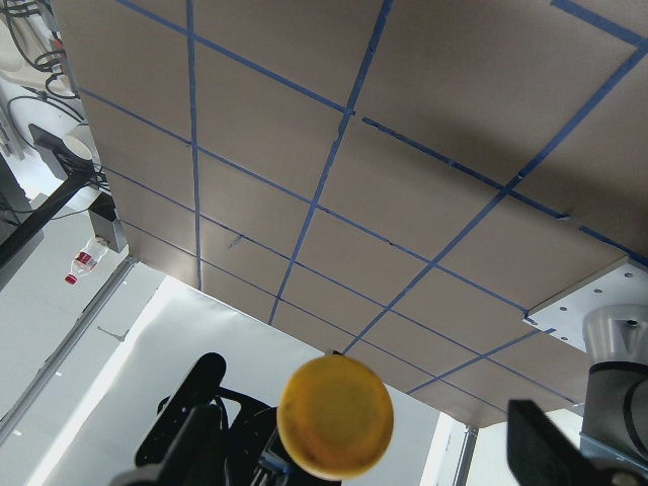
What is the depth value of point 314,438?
Its depth is about 14.4 cm.
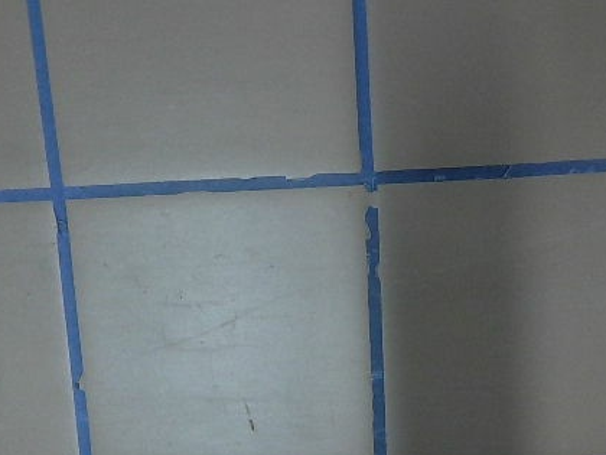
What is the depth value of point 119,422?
Its depth is about 54.2 cm.
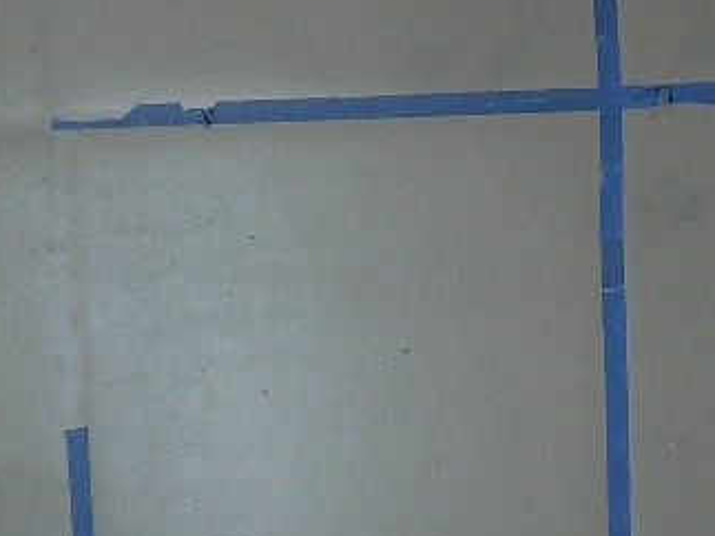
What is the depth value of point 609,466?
Its depth is about 46.1 cm.
